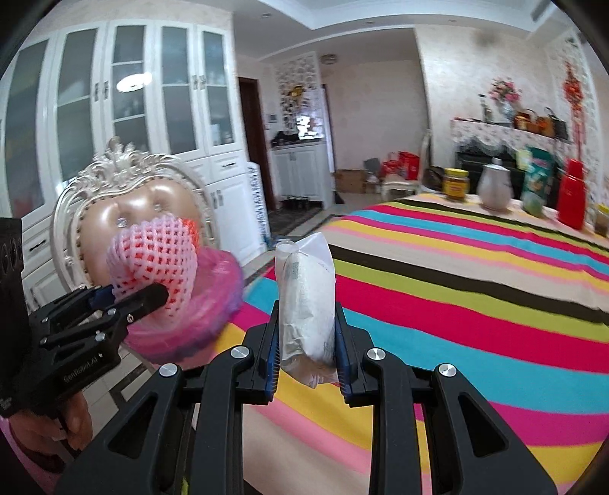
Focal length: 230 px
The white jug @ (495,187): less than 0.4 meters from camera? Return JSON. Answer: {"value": false}
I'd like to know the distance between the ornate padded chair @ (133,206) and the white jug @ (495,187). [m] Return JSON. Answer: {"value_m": 1.02}
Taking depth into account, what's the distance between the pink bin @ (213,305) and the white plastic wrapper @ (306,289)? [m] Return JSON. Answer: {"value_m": 0.22}
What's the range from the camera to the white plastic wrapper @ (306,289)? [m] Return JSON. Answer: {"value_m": 0.10}
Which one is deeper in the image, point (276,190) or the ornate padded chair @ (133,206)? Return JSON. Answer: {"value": "point (276,190)"}
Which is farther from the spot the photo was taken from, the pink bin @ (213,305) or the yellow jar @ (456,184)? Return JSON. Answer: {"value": "yellow jar"}
